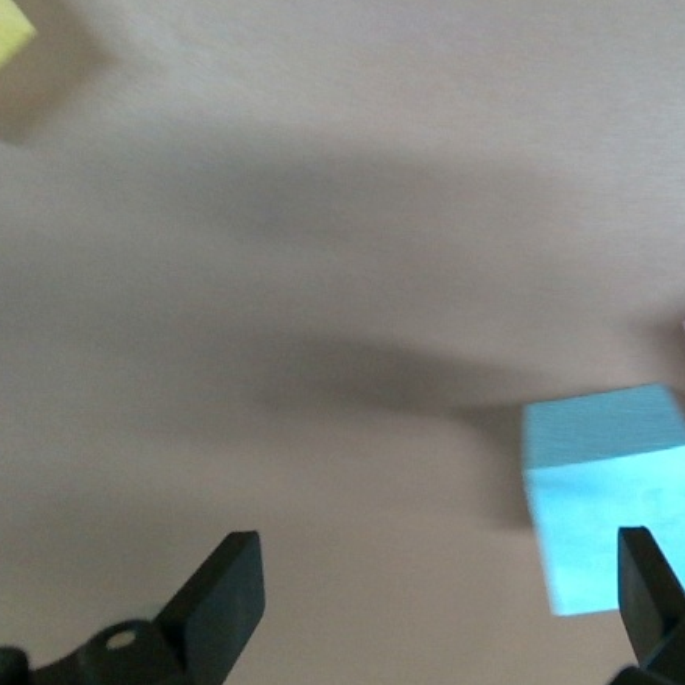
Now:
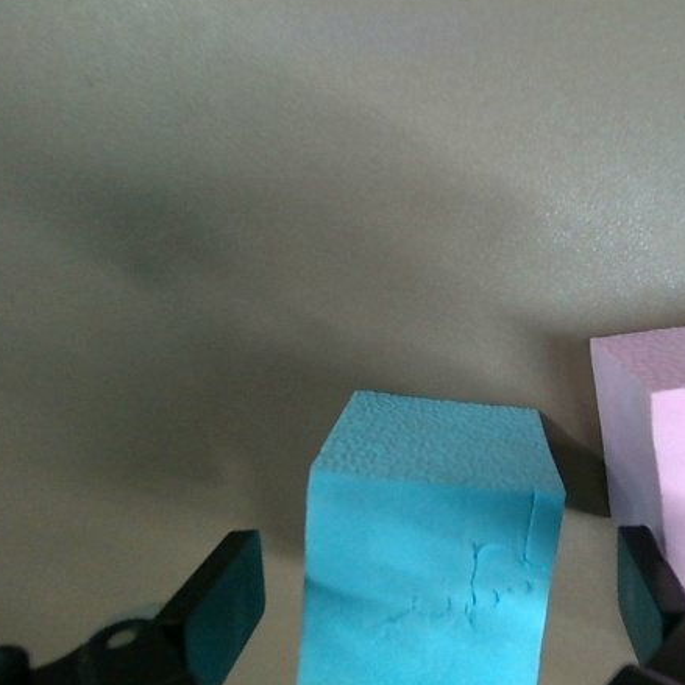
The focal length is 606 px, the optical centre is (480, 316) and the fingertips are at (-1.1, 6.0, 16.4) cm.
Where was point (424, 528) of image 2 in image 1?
[610, 488]
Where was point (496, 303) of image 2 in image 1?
[607, 313]
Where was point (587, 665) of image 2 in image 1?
out of view
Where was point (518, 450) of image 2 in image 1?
[656, 419]
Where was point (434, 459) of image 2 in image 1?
[602, 442]
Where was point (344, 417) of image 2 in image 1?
[531, 428]
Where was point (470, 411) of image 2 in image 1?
[613, 398]
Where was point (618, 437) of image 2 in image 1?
out of view
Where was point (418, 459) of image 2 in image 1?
[592, 445]
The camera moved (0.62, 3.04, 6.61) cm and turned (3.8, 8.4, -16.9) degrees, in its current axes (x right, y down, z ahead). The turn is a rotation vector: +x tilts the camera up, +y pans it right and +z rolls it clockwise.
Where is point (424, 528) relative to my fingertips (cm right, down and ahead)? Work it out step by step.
Same point in image 1: (610, 488)
Lens distortion: small
With the camera's turn undone = (610, 488) rotated by (-3.8, -8.4, 16.9) degrees = (461, 547)
Shift in x = 461 - 424 = 37 px
Pixels from centre = 461 - 480 = -19 px
Depth = (focal length * move right - pixels from centre * move ahead) / shift = (606 * 0.62 - (-19) * 6.61) / 37 = (375.72 - (-125.59)) / 37 = 501.31 / 37 = 13.5 cm
Right of the camera = (x - centre x) * depth / focal length = (424 - 480) * 13.5 / 606 = -1.2 cm
Down from the camera = (y - centre y) * depth / focal length = (528 - 316) * 13.5 / 606 = 4.7 cm
From the fingertips = (right, down, depth) - fingertips = (-1.2, 4.7, 13.5) - (-1.1, 6.0, 16.4) = (-0.1, -1.3, -2.9) cm
Between the fingers? maybe
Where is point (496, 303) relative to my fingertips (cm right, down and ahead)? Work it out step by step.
Same point in image 1: (607, 313)
Lens distortion: small
With the camera's turn undone = (607, 313) rotated by (-3.8, -8.4, 16.9) degrees = (508, 376)
Shift in y = 376 - 303 = 73 px
Pixels from centre = 376 - 316 = 60 px
Depth = (focal length * move down - pixels from centre * move ahead) / shift = (606 * 3.04 - 60 * 6.61) / 73 = (1842.24 - 396.6) / 73 = 1445.64 / 73 = 19.8 cm
Right of the camera = (x - centre x) * depth / focal length = (496 - 480) * 19.8 / 606 = 0.5 cm
Down from the camera = (y - centre y) * depth / focal length = (303 - 316) * 19.8 / 606 = -0.4 cm
From the fingertips = (right, down, depth) - fingertips = (0.5, -0.4, 19.8) - (-1.1, 6.0, 16.4) = (1.6, -6.4, 3.4) cm
Between the fingers? no
